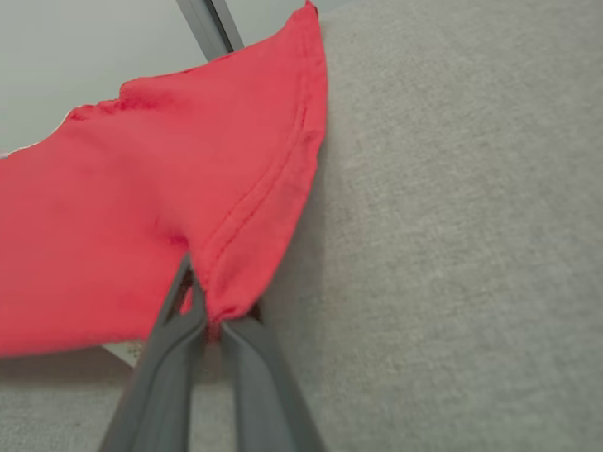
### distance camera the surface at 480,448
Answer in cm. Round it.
11

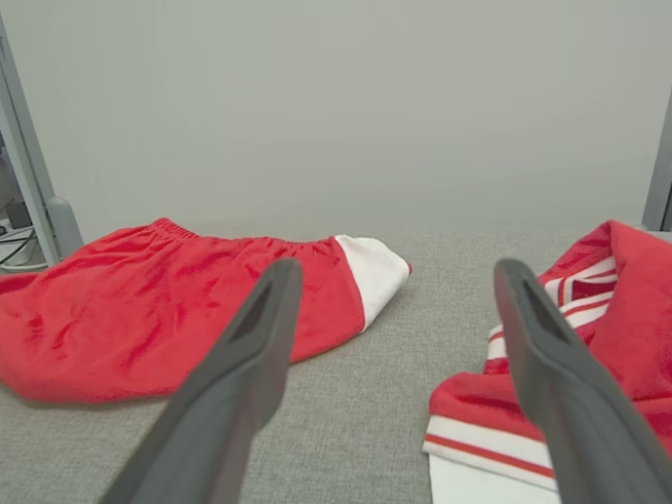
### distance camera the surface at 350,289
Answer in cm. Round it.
32

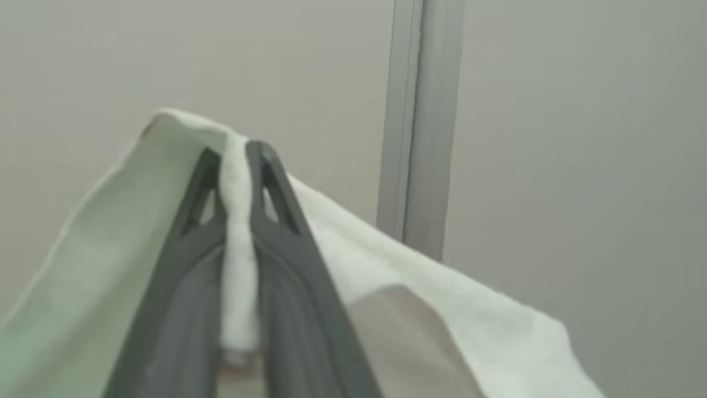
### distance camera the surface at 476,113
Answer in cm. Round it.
50

